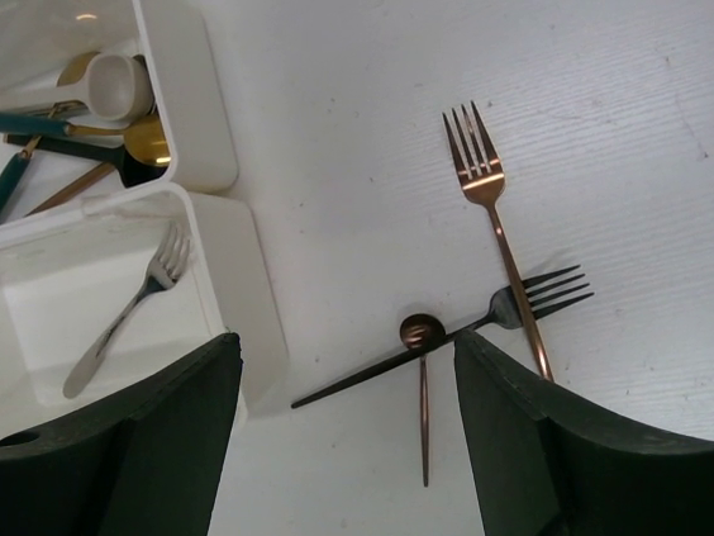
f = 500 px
[INFO] real distance the point at (x=532, y=50) to the point at (x=409, y=465): 28 cm.
[INFO] closest to lens, the point at (x=670, y=126) or the point at (x=134, y=84): The point at (x=670, y=126).
[INFO] camera depth of the point at (x=356, y=273): 34 cm.
[INFO] the point at (x=113, y=60) depth estimate: 34 cm.
